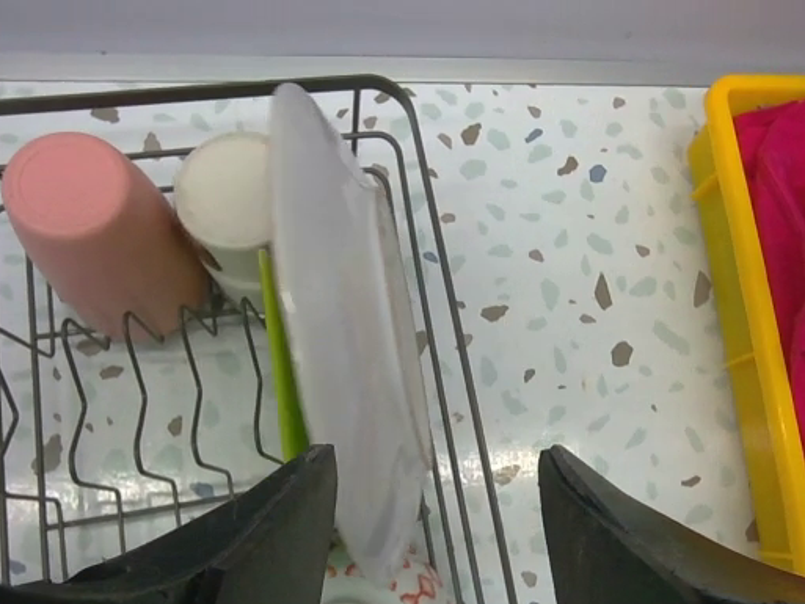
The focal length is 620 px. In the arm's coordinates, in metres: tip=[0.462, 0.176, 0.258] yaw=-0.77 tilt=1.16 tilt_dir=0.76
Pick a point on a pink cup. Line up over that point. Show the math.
Pink cup: pixel (99, 220)
Spot straight below the gripper: (408, 504)
Error right in the picture ≈ -0.136 m
Error up in the picture ≈ 0.117 m
Picture right, in the arm's axes = (cos(yaw), sin(yaw)) = (cos(-0.77), sin(-0.77)) = (0.718, -0.696)
Picture up, in the arm's axes = (-sin(yaw), cos(yaw)) = (0.696, 0.718)
Move = error right * picture right + error up * picture up = -0.136 * (0.718, -0.696) + 0.117 * (0.696, 0.718) = (-0.016, 0.179) m
New position = tip + move = (0.462, 0.176) + (-0.016, 0.179) = (0.446, 0.355) m
Distance to move = sqrt((-0.016)^2 + 0.179^2) = 0.180 m
Already lined up (within 0.02 m)? 0.180 >= 0.02, so no
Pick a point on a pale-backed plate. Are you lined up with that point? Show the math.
Pale-backed plate: pixel (342, 314)
Spot straight below the gripper: (408, 504)
Error right in the picture ≈ -0.027 m
Error up in the picture ≈ 0.060 m
Picture right, in the arm's axes = (cos(yaw), sin(yaw)) = (cos(-0.77), sin(-0.77)) = (0.718, -0.696)
Picture up, in the arm's axes = (-sin(yaw), cos(yaw)) = (0.696, 0.718)
Move = error right * picture right + error up * picture up = -0.027 * (0.718, -0.696) + 0.060 * (0.696, 0.718) = (0.022, 0.062) m
New position = tip + move = (0.462, 0.176) + (0.022, 0.062) = (0.484, 0.238) m
Distance to move = sqrt(0.022^2 + 0.062^2) = 0.066 m
Lined up (within 0.02 m)? 0.066 >= 0.02, so no
